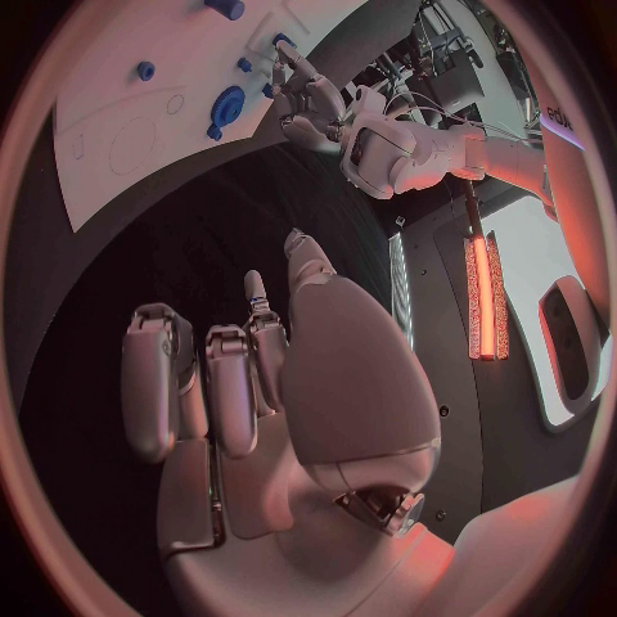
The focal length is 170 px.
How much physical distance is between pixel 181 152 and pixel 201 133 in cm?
3.9

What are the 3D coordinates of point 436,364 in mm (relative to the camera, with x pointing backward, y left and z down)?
(-1149, -1088, 371)

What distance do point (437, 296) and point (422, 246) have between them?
0.933m

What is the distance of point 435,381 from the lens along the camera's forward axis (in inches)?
42.64

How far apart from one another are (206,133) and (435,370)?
166.0 cm

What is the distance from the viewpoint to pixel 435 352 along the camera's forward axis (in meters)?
1.209

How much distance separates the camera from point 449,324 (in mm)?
1233

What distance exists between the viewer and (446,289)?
4.706 feet

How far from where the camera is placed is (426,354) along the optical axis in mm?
1269

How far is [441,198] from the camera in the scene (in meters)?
2.248

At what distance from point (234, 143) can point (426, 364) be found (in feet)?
5.397

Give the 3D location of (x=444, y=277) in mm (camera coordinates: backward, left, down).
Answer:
(-1541, -1557, -278)

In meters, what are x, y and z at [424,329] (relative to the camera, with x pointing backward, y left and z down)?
(-1.413, -1.154, 0.165)

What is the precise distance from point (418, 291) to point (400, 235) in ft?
4.192

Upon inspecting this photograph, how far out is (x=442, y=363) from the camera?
1110 millimetres

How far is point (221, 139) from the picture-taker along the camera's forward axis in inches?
9.80

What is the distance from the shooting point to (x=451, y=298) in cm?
133.6
